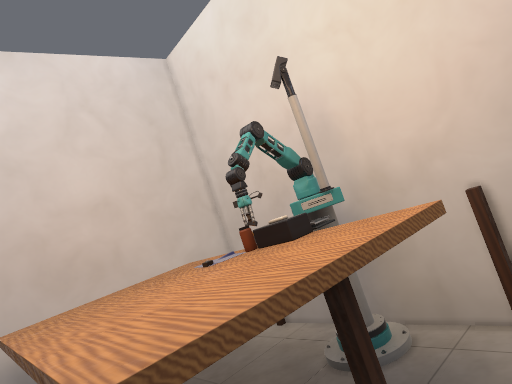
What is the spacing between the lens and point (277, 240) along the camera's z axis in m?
1.67

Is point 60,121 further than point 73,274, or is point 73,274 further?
point 60,121

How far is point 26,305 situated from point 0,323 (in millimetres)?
157

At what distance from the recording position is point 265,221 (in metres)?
2.86

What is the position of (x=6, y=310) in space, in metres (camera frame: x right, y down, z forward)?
(-1.531, 0.727, 2.186)

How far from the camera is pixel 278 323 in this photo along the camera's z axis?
2.91 metres

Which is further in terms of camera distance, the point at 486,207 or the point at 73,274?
the point at 73,274

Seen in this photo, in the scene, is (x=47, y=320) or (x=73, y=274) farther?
(x=73, y=274)

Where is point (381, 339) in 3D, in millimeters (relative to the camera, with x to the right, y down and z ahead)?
(657, 772, 1864)

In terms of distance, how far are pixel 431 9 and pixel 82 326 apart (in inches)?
78.30

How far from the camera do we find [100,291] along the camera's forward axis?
253.5 centimetres

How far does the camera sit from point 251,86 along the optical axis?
8.739 ft

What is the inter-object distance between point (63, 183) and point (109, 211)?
0.37 metres

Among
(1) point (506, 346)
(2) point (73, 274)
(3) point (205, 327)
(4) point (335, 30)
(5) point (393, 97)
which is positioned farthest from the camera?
(2) point (73, 274)

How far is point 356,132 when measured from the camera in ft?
6.91

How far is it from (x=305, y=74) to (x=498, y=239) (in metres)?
1.41

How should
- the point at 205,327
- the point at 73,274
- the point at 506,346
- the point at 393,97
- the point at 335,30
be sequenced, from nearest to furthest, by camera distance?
the point at 205,327, the point at 506,346, the point at 393,97, the point at 335,30, the point at 73,274

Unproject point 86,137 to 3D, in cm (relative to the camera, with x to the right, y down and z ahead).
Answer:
(-131.6, -42.3, 276.7)

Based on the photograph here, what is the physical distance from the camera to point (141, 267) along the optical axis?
2.76m

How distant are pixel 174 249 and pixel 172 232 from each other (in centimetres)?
14.3

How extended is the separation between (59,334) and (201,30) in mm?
2540

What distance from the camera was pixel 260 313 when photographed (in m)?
0.66

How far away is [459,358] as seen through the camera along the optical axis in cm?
159.7
